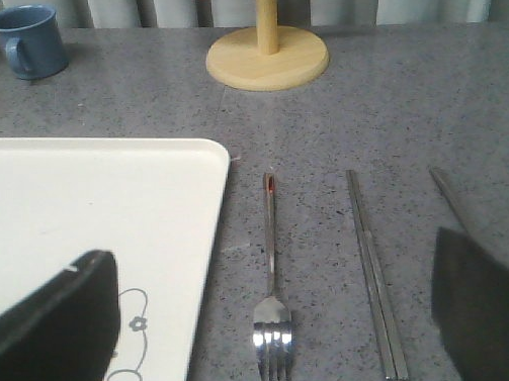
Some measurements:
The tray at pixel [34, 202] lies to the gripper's left.
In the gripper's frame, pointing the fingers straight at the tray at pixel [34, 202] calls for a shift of 0.20 m to the left and 0.12 m down.
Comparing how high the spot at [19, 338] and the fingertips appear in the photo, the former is lower.
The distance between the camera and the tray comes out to 0.42 m.
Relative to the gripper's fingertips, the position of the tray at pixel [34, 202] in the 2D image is higher.
